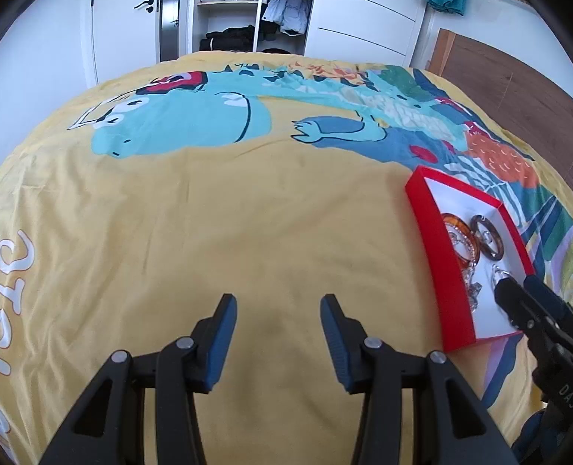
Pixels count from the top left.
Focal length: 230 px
**distance from the spot at (x=252, y=431) to the spot at (x=325, y=421) (centimeters)?**
Approximately 4.6 centimetres.

**The spot at (x=252, y=431) is how far from the camera (centimeters)?**
It's roughly 9.6 centimetres from the lens.

**Estimate depth: the spot at (x=219, y=241). In centimeters, please.**
It's roughly 17.7 centimetres from the lens.

**Depth of the spot at (x=444, y=146) from the viewer (centimeters)?**
Somewhere near 37.4 centimetres.

**What's the camera depth reading for the spot at (x=381, y=337) (centimeters)?**
Depth: 14.8 centimetres.

**Say which is more distant from the camera: the spot at (x=380, y=62) or the spot at (x=325, y=421).**
The spot at (x=380, y=62), I'd say.

